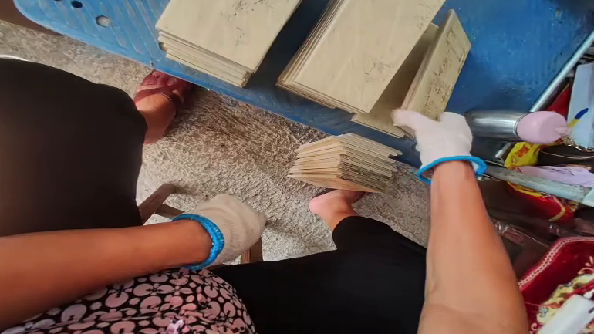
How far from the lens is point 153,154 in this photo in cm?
58.5

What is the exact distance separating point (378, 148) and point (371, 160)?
3.0 centimetres

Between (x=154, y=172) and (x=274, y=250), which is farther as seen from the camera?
(x=274, y=250)

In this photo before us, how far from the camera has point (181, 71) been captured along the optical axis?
1.202ft

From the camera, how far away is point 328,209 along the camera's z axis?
0.614m

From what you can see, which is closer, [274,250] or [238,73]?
[238,73]

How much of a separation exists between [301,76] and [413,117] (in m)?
0.162

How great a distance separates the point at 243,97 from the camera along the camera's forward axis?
1.313 feet

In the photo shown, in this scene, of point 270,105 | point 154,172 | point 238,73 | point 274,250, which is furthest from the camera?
point 274,250

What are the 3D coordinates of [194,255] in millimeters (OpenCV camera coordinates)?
(-92, 101, 242)

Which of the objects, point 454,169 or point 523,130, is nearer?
point 454,169

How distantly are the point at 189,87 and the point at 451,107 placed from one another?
52.2cm

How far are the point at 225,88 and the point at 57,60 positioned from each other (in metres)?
0.385

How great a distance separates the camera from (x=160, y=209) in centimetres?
53.0

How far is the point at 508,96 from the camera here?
1.697 ft

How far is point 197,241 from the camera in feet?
0.794

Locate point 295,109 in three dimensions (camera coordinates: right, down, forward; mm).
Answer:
(-3, -128, 424)

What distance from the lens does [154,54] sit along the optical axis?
345 mm

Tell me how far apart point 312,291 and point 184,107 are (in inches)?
19.75

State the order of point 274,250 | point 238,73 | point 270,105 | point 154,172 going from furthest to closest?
point 274,250 → point 154,172 → point 270,105 → point 238,73

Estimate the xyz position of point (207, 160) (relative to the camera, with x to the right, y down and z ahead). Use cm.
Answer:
(-21.5, -2.2, 61.9)

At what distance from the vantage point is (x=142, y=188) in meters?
0.615

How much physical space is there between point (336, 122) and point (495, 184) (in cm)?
75.7
